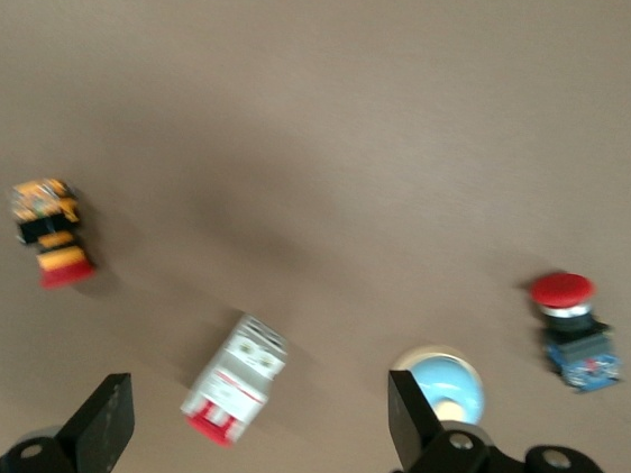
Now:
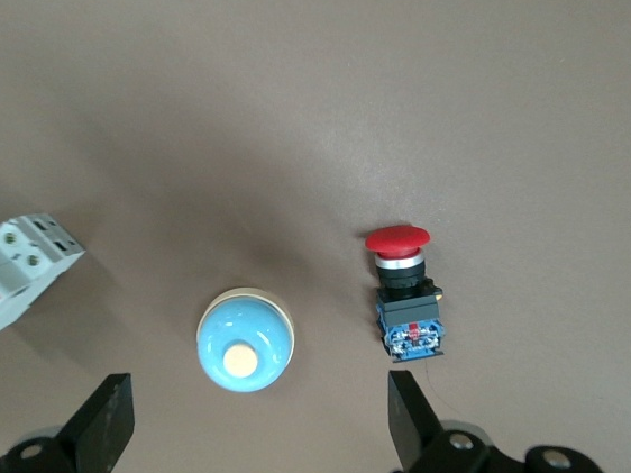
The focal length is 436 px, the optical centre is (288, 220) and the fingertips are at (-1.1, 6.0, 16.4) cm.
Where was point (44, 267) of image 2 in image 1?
[277, 367]
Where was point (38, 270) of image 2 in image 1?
[273, 370]
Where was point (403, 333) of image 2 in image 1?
[580, 368]
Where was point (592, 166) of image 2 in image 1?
out of view
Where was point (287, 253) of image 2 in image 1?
[455, 310]
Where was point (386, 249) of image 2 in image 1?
[555, 302]
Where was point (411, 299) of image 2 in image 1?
[583, 339]
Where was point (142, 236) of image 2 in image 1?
[330, 319]
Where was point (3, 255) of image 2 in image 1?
[245, 364]
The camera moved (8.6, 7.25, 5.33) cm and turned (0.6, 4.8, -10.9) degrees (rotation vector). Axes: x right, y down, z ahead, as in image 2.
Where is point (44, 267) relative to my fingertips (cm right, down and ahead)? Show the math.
Same point in image 1: (277, 367)
Lens distortion: small
Corrected for the turn = (277, 367) rotated by (-0.6, -4.8, 10.9) degrees = (212, 365)
Parallax in x = 212 - 44 = 168 px
Pixels from centre = 212 - 288 = -76 px
Depth = (focal length · move right - pixels from centre · move ahead) / parallax = (436 · 8.6 - (-76) · 5.33) / 168 = (3749.6 - (-405.08)) / 168 = 4154.68 / 168 = 24.7 cm
Right of the camera = (x - centre x) · depth / focal length = (44 - 288) · 24.7 / 436 = -13.8 cm
Down from the camera = (y - centre y) · depth / focal length = (267 - 220) · 24.7 / 436 = 2.7 cm
Offset = (right, down, depth) - fingertips = (-13.8, 2.7, 24.7) - (-1.1, 6.0, 16.4) = (-12.7, -3.3, 8.3) cm
Between the fingers? no
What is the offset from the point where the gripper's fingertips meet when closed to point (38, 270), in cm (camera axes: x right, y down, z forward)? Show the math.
Same point in image 1: (273, 370)
Lens distortion: small
Corrected for the turn = (273, 370) rotated by (-0.6, -4.8, 10.9) degrees = (207, 367)
Parallax in x = 207 - 38 = 169 px
Pixels from centre = 207 - 288 = -81 px
Depth = (focal length · move right - pixels from centre · move ahead) / parallax = (436 · 8.6 - (-81) · 5.33) / 169 = (3749.6 - (-431.73)) / 169 = 4181.33 / 169 = 24.7 cm
Right of the camera = (x - centre x) · depth / focal length = (38 - 288) · 24.7 / 436 = -14.2 cm
Down from the camera = (y - centre y) · depth / focal length = (270 - 220) · 24.7 / 436 = 2.8 cm
Offset = (right, down, depth) - fingertips = (-14.2, 2.8, 24.7) - (-1.1, 6.0, 16.4) = (-13.1, -3.2, 8.3) cm
Between the fingers? no
